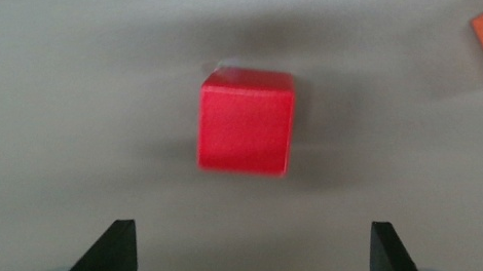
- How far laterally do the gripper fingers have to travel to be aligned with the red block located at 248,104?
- left 0.6 cm
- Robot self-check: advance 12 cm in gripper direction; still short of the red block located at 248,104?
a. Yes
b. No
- b.
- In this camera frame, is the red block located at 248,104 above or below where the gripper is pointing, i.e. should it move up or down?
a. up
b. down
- a.
